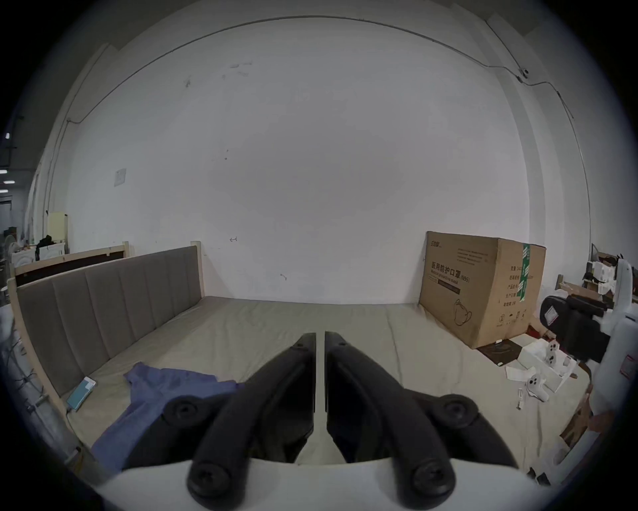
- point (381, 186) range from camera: 107.8 cm.
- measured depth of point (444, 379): 45.8 cm.
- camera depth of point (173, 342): 58.3 cm.
